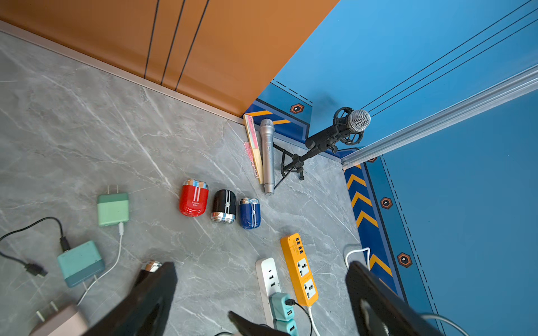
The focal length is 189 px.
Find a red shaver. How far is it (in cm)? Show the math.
Location: (193, 198)
Edge pixels: (180, 196), (207, 200)
Size in the image = sqrt((207 - 180)^2 + (200 - 196)^2) = 27 px
Real size: about 5.4 cm
Depth = focal length * real size / size in the image = 189 * 5.4 / 27 = 37.8 cm
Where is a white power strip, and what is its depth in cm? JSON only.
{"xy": [269, 279], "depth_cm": 43.0}
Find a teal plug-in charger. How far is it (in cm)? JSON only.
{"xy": [281, 307], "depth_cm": 38.0}
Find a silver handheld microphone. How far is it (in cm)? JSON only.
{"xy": [267, 153], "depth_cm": 56.1}
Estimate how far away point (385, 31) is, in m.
0.424
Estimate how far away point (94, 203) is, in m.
0.316
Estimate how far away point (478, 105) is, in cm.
60.7
